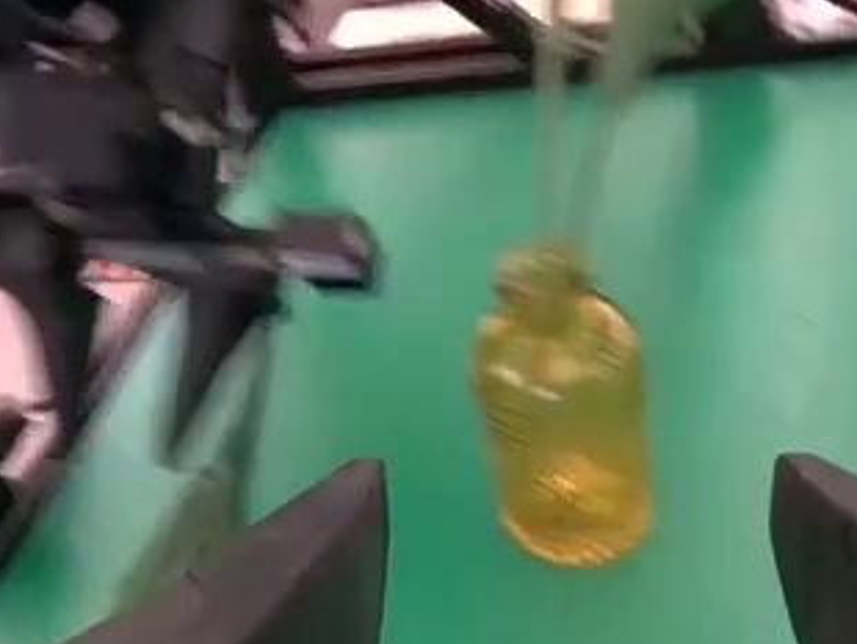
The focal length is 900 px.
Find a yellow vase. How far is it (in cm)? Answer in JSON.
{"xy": [557, 341], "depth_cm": 30.8}
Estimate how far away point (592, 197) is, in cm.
56.4
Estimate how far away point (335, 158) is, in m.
0.664
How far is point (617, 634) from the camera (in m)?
0.337
